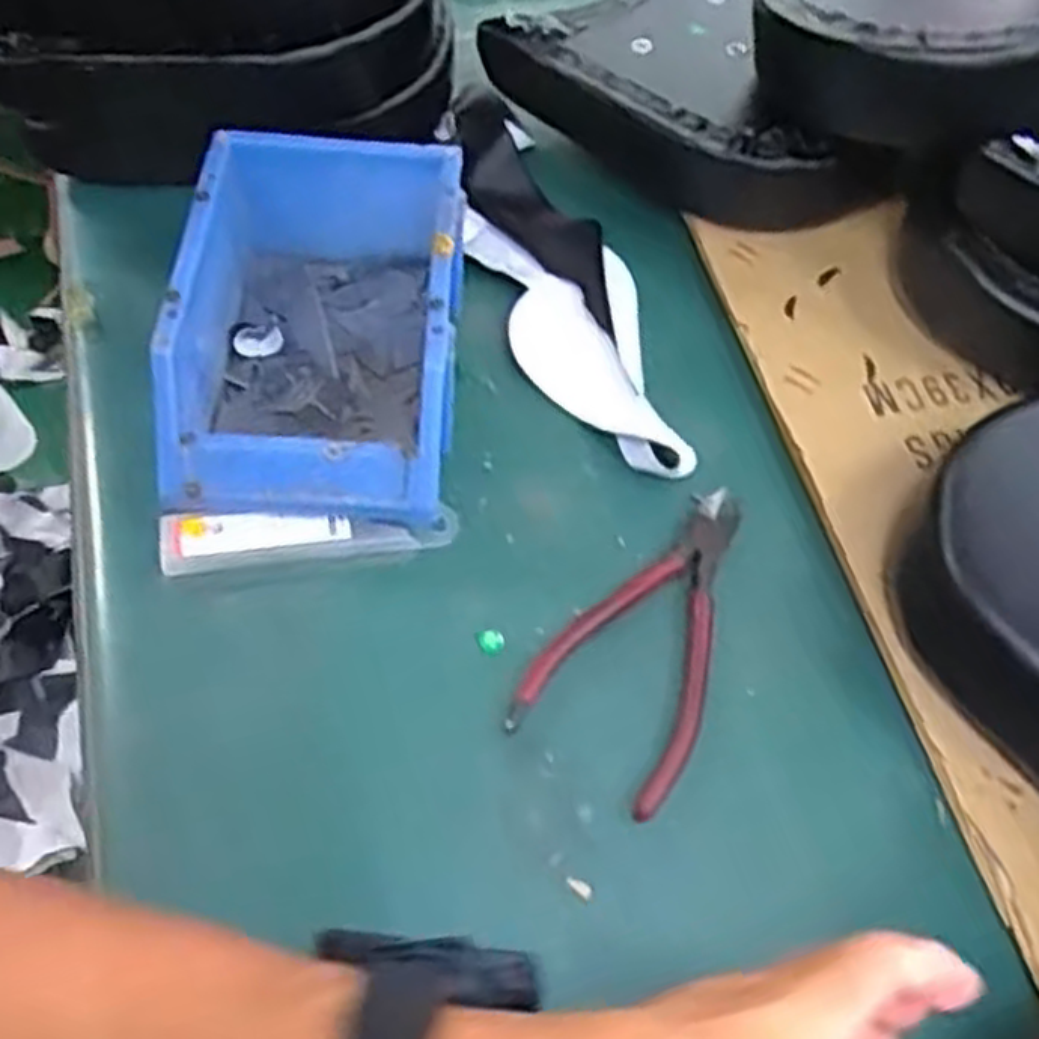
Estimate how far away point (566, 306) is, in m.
0.56
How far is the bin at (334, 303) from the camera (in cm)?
50.2
